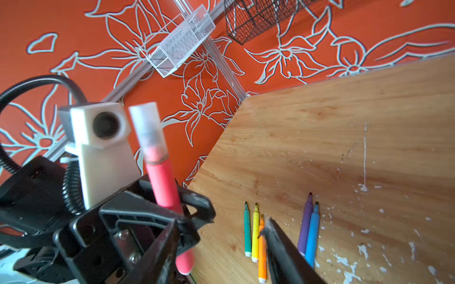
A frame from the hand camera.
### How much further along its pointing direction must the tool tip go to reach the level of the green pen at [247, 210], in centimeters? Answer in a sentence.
Moving straight along its axis, the tool tip reaches the level of the green pen at [247, 210] after 24.0 centimeters.

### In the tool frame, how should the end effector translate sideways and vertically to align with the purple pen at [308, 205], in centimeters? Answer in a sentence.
The in-plane displacement from the gripper axis to the purple pen at [308, 205] amounts to 19.1 centimeters to the right and 19.1 centimeters down.

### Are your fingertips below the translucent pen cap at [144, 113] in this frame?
Yes.

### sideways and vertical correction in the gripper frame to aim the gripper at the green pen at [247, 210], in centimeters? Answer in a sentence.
Aligning the claw with the green pen at [247, 210] in the gripper's own frame takes 7.1 centimeters to the right and 27.2 centimeters down.

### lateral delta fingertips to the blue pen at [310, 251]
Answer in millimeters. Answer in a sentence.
Seen from the wrist camera, the blue pen at [310, 251] is offset from the fingertips by 165 millimeters to the right.

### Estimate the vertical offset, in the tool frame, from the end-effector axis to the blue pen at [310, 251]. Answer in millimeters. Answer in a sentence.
The up/down offset of the blue pen at [310, 251] from the tool axis, in gripper coordinates, is 221 millimeters down.

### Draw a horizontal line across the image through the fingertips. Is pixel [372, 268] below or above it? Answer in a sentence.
Pixel [372, 268] appears below the fingertips in the image.

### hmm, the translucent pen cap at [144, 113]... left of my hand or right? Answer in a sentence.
Relative to my fingers, the translucent pen cap at [144, 113] is on my left.

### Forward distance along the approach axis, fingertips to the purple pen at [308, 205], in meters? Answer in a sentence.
Along the tool axis, the purple pen at [308, 205] sits beyond the tool tip by 0.182 meters.

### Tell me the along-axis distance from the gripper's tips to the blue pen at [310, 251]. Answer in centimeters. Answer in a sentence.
The blue pen at [310, 251] lies ahead of the gripper tips, along the gripper axis, by 11.0 centimeters.

